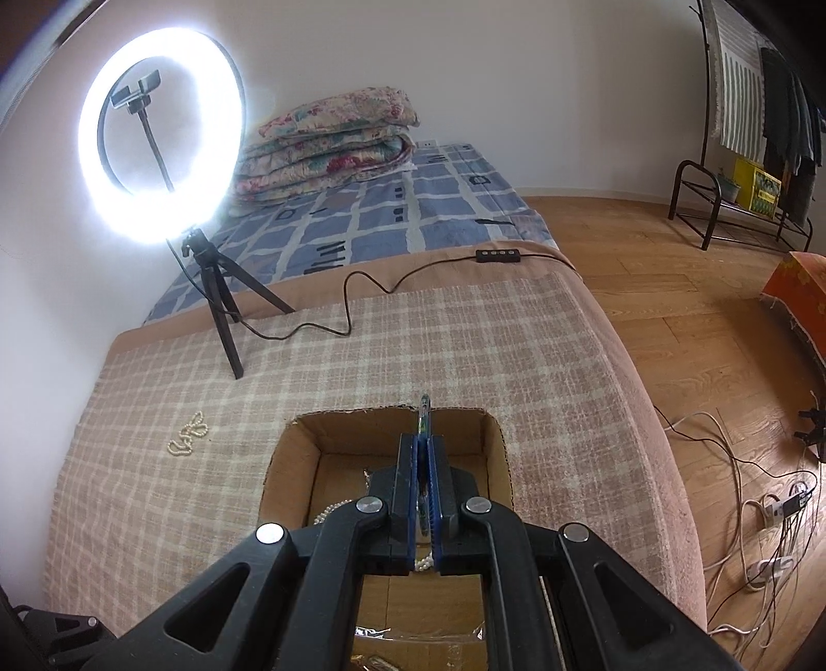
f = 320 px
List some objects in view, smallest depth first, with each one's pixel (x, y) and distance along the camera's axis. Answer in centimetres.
- cardboard box: [428, 621], 17.5 cm
- white pearl necklace: [195, 427], 33.4 cm
- black inline remote: [505, 255], 45.7 cm
- folded floral quilt: [362, 134], 80.8 cm

